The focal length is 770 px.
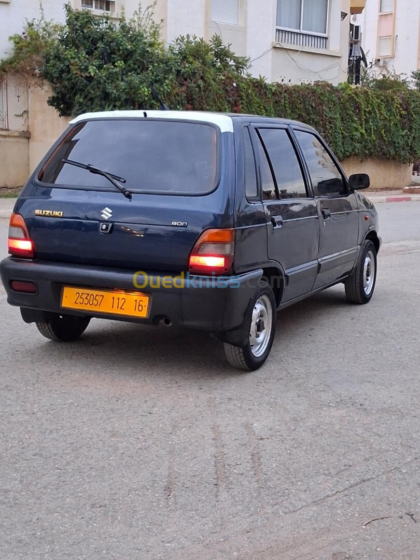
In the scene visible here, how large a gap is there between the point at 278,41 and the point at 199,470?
24.1 meters

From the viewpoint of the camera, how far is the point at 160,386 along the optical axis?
4969 millimetres

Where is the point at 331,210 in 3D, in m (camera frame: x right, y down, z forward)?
(1.04, -0.59, 6.55)

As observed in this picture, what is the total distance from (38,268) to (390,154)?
74.6ft

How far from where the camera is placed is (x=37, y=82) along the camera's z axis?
19.4 metres

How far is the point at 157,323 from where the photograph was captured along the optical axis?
194 inches

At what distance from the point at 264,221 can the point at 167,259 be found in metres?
0.81

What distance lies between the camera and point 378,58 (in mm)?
45875

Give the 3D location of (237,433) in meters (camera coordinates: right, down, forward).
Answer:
(0.15, 0.84, 4.19)

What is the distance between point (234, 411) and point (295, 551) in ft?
5.23

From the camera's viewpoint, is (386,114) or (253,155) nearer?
(253,155)

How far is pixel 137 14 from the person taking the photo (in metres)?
20.9

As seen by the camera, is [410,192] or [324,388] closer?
[324,388]

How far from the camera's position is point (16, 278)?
5184 mm

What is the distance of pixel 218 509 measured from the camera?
3305 millimetres

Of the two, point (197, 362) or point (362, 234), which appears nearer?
point (197, 362)

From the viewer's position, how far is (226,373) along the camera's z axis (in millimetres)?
5309

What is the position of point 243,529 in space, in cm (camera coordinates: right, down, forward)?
(14, 102, 313)

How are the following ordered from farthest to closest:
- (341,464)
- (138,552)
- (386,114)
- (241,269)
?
(386,114)
(241,269)
(341,464)
(138,552)

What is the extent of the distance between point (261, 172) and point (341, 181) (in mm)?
1817

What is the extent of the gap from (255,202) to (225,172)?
385 mm

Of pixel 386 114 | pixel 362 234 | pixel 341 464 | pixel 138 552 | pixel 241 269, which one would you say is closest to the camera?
pixel 138 552

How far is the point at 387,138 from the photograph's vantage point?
84.9ft
